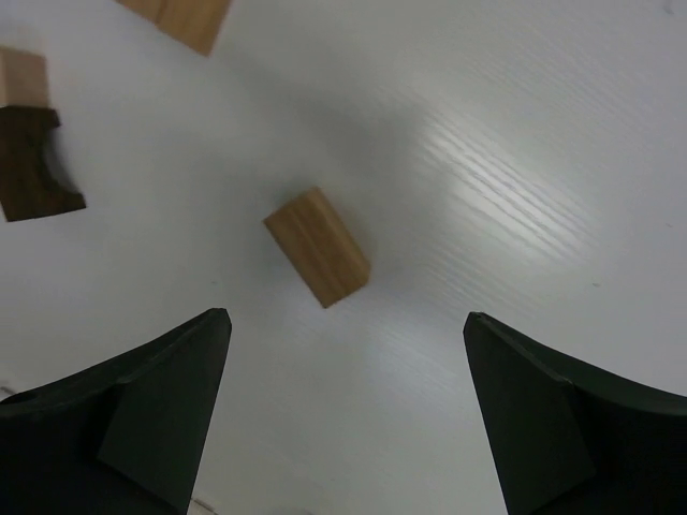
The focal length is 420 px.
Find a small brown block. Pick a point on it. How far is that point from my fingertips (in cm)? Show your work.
Where the fingertips would meet: pixel (343, 324), depth ~ 14.9 cm
Small brown block: pixel (306, 227), depth ~ 22.1 cm
Ahead = object depth - fingertip depth = 22.1 - 14.9 = 7.2 cm
Right of the fingertips ~ -2.1 cm
Down from the fingertips ~ -4.0 cm
Straight-line distance = sqrt(ahead**2 + right**2 + down**2) = sqrt(7.2**2 + (-2.1)**2 + (-4.0)**2) = 8.5 cm
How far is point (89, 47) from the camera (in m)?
0.233
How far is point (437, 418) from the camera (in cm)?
27.5
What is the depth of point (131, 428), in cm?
8.4
